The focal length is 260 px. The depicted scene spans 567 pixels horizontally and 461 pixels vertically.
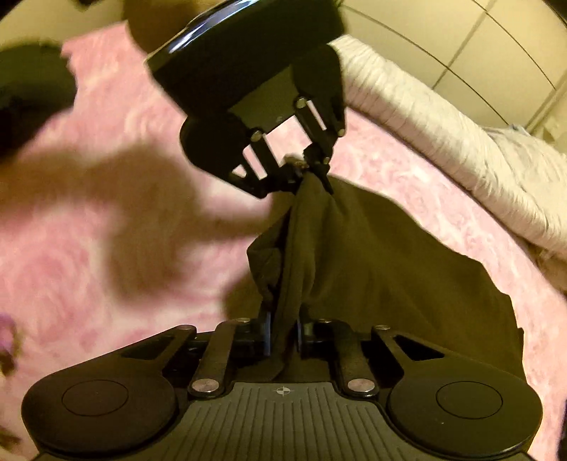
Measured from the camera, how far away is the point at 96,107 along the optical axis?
254mm

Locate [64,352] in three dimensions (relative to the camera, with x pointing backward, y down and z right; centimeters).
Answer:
(-11.9, 6.7, -13.6)

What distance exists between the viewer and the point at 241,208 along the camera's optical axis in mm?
233

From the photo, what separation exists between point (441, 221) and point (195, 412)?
43.6 centimetres

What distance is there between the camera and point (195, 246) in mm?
197

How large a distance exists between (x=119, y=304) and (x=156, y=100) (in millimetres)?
283

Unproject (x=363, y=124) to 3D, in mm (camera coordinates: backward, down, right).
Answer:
(-451, -239, 169)

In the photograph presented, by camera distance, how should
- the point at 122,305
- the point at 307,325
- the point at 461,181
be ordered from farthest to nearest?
the point at 461,181 → the point at 122,305 → the point at 307,325

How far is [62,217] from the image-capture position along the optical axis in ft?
0.547

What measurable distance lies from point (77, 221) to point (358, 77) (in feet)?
1.792

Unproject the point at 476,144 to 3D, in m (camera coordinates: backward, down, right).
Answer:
(-0.471, -0.254, 0.495)

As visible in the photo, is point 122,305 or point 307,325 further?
point 122,305

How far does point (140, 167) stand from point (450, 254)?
1.273 ft

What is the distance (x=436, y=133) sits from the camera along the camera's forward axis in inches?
18.41

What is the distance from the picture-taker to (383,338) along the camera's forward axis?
0.078 m

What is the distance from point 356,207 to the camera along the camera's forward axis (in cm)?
27.7

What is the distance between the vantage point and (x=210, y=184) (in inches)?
9.31

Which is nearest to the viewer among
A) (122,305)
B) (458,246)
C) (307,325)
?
(307,325)

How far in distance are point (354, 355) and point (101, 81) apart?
19.07 inches

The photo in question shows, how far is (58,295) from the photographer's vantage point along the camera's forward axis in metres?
0.137

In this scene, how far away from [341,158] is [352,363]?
32.8 cm

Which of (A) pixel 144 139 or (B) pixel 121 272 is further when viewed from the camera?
(A) pixel 144 139
